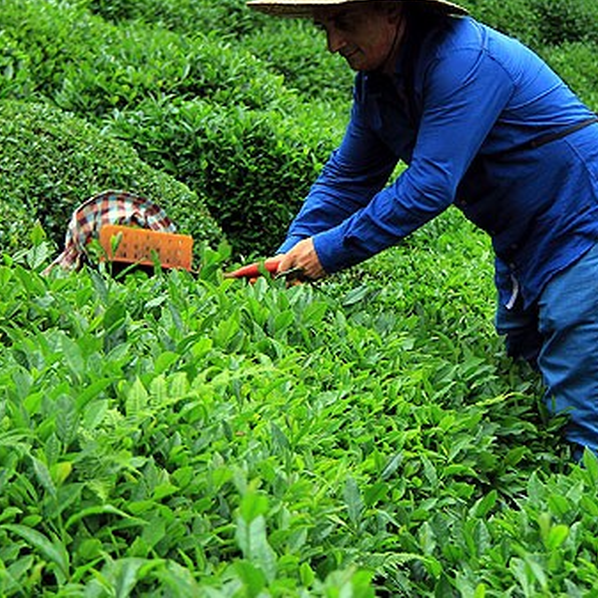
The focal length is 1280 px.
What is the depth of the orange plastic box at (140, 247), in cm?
381.6
